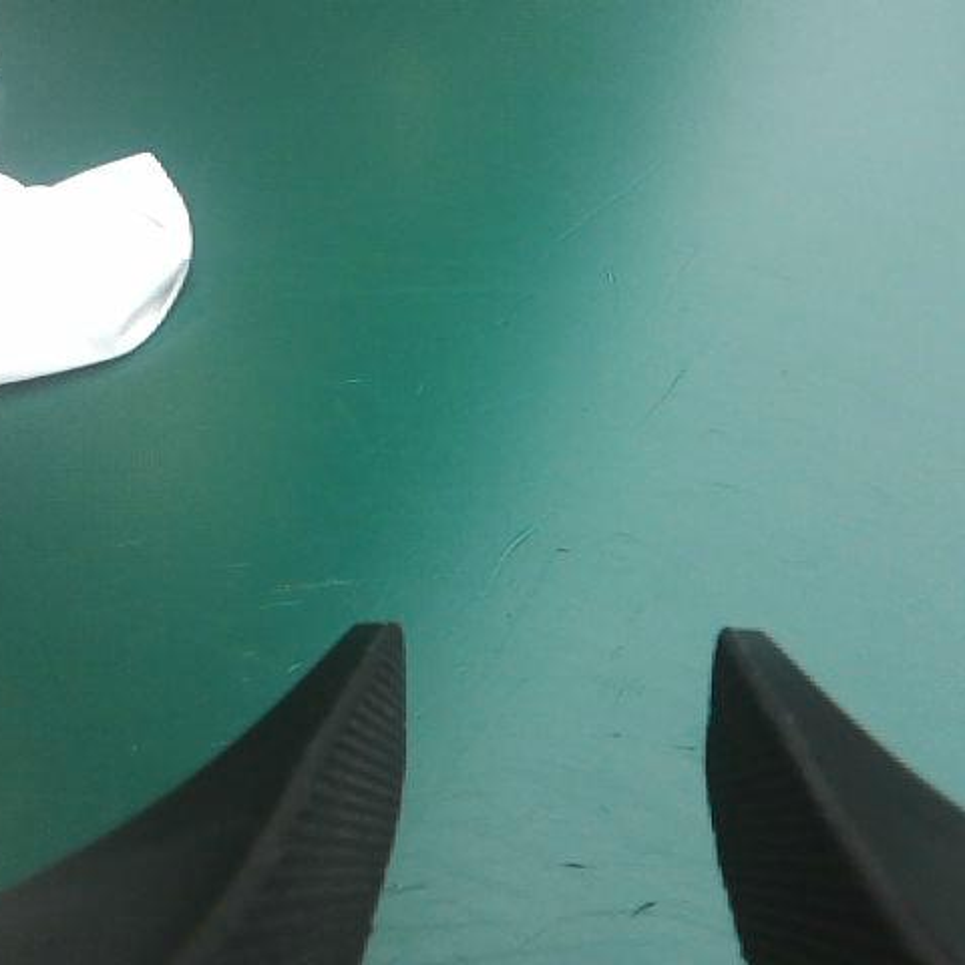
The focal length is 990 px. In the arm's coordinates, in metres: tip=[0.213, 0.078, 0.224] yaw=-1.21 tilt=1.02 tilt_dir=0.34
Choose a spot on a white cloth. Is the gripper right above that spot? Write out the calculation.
White cloth: at (33, 282)
Spot straight below the gripper: (528, 941)
Offset right in the picture ≈ -0.173 m
Offset up in the picture ≈ 0.198 m
Picture right, in the arm's axes = (cos(yaw), sin(yaw)) = (cos(-1.21), sin(-1.21)) = (0.353, -0.936)
Picture up, in the arm's axes = (-sin(yaw), cos(yaw)) = (0.936, 0.353)
Move = offset right * picture right + offset up * picture up = -0.173 * (0.353, -0.936) + 0.198 * (0.936, 0.353) = (0.124, 0.232) m
Goal = tip + move = (0.213, 0.078) + (0.124, 0.232) = (0.337, 0.310) m
Length of the move = sqrt(0.124^2 + 0.232^2) = 0.263 m
Lined up (within 0.02 m)? 0.263 >= 0.02, so no
